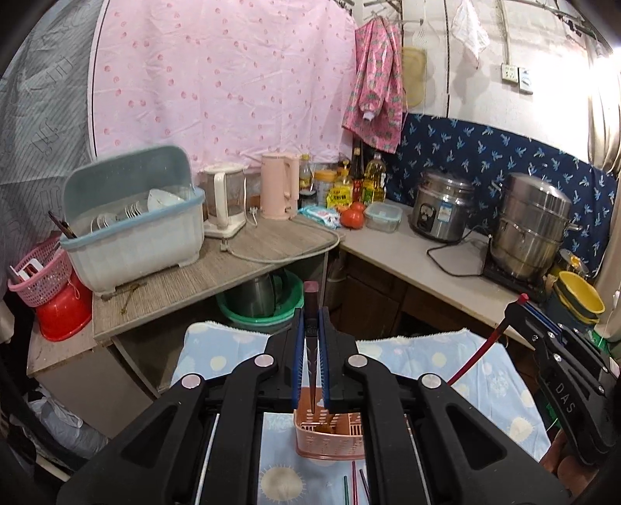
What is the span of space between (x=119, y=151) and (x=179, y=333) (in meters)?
0.69

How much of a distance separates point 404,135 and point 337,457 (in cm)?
131.2

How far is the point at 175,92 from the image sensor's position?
0.53 m

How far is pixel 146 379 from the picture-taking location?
1.696 feet

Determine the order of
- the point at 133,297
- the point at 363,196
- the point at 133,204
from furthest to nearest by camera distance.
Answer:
the point at 363,196 > the point at 133,204 > the point at 133,297

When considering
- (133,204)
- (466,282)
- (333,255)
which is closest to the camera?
(133,204)

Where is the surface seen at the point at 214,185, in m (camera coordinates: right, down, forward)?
(-0.288, -0.198, 0.656)

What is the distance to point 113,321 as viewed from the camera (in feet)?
1.25

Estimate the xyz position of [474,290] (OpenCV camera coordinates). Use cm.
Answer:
(50.2, 11.8, 60.0)

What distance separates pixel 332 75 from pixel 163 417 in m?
1.30

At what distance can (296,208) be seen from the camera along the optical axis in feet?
3.08

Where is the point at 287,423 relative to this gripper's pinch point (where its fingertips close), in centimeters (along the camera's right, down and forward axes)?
(-3.9, 24.6, 18.7)

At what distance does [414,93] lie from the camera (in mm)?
1005

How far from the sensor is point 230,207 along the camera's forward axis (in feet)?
2.46

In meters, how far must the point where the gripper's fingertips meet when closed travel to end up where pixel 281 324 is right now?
0.69

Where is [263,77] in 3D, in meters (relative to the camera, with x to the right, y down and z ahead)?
(-0.182, -0.672, 0.730)

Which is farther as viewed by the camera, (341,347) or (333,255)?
(333,255)

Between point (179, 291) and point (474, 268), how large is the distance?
0.93 m

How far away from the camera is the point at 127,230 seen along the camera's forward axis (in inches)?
16.36

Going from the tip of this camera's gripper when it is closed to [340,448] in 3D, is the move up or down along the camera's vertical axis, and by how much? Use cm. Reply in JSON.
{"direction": "down", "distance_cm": 22.1}

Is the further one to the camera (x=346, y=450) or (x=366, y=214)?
(x=366, y=214)

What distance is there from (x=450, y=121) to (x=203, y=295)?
120.9cm

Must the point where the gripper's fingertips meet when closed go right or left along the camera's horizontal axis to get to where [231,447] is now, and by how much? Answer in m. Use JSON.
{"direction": "left", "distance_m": 0.017}

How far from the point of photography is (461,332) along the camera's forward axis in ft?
1.64

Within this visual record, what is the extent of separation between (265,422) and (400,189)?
1277 mm

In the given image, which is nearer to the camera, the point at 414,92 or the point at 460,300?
the point at 460,300

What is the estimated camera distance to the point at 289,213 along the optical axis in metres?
0.91
